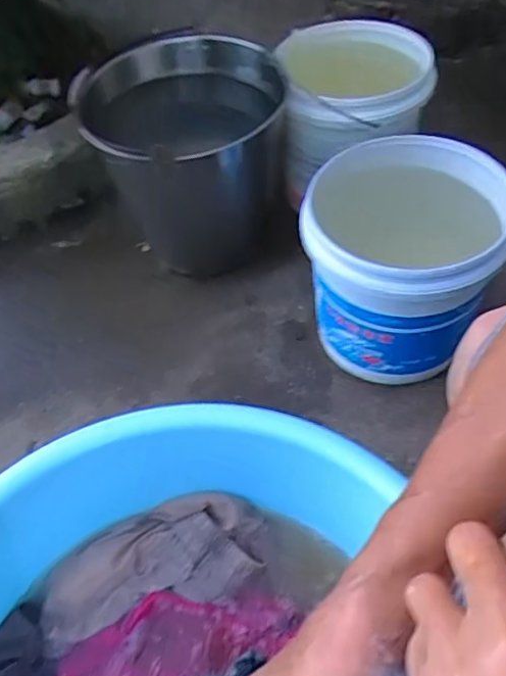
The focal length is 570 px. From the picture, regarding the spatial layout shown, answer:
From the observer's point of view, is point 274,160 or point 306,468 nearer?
point 306,468

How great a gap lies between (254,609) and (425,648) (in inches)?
17.38

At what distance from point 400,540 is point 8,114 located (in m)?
1.207

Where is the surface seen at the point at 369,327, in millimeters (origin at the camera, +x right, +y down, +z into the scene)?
(154, -14, 757)

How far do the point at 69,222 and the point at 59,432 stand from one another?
0.462 metres

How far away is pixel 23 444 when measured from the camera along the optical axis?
831 mm

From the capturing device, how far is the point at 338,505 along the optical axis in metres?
0.618

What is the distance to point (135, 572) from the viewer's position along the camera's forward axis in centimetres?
65.1

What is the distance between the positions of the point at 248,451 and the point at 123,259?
561 mm

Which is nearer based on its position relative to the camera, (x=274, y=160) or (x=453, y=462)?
(x=453, y=462)

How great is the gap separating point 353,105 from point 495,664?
2.617ft

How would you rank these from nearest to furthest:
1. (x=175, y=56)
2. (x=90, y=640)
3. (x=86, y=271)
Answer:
(x=90, y=640) < (x=175, y=56) < (x=86, y=271)

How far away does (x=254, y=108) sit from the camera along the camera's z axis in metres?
0.945

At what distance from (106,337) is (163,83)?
41.8 cm

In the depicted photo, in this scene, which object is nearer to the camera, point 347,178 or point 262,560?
point 262,560

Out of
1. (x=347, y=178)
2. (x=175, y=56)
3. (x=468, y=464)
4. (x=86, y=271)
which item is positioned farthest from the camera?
(x=86, y=271)

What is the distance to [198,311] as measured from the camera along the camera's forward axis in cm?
95.1

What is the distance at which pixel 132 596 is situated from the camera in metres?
0.635

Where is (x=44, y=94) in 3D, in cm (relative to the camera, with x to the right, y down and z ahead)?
(-45.0, -52.5, 123.3)

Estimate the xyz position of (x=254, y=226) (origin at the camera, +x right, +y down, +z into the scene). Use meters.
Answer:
(0.002, -0.182, 0.934)

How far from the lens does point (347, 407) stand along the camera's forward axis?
85.5cm

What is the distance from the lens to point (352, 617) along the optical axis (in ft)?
0.906

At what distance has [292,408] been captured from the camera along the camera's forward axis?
854mm
